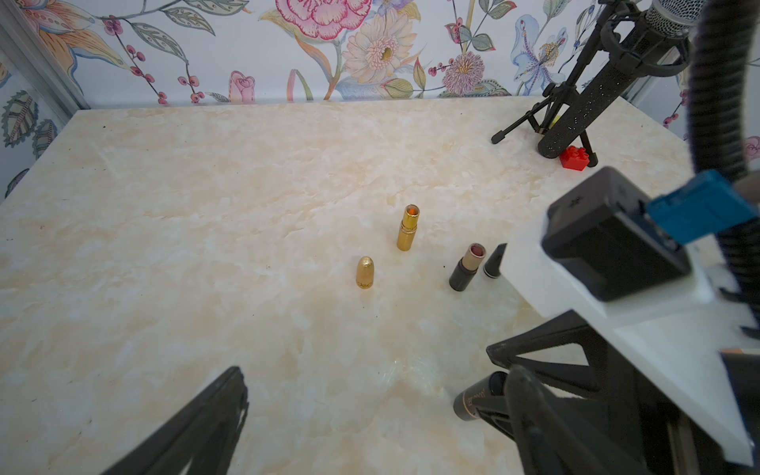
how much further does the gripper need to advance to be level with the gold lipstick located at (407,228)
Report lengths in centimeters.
The gold lipstick located at (407,228) is 20.2 cm ahead.
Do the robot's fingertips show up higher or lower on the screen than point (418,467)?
In the 2D image, the robot's fingertips appear higher than point (418,467).
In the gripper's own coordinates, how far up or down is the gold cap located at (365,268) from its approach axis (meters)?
The TCP, moving up or down in the tool frame to center on the gold cap located at (365,268), needs to go 0.063 m down.
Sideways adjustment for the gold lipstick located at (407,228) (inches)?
1.4 in to the right, roughly.
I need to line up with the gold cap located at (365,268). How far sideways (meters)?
About 0.011 m to the left, I think.
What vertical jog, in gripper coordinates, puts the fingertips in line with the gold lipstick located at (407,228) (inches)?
In the end effector's frame, the vertical correction needed to align with the gold lipstick located at (407,228) is 1.7 in down.
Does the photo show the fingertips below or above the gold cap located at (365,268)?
In the photo, the fingertips are below the gold cap located at (365,268).
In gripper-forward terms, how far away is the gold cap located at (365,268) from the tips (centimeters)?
Around 16.0 cm to go.
